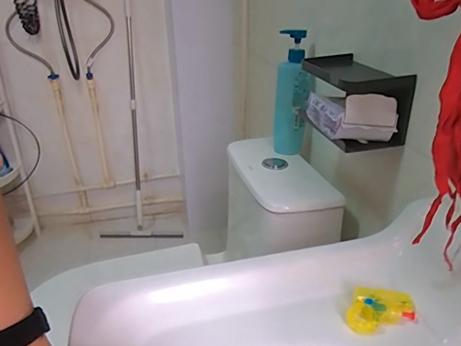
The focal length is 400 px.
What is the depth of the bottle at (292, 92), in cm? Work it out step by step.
Edge pixels: (297, 29), (288, 155)
Physical size ≈ 28.0 cm
Apparent size = sqrt((297 - 288)^2 + (155 - 29)^2) = 126 px
Distance = focal length * physical size / apparent size = 400 * 28.0 / 126 = 88.9 cm
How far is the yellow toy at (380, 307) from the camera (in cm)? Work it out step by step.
Edge pixels: (344, 314), (416, 314)
Physical size ≈ 8.2 cm
Apparent size = 416 - 344 = 72 px
Distance = focal length * physical size / apparent size = 400 * 8.2 / 72 = 45.6 cm
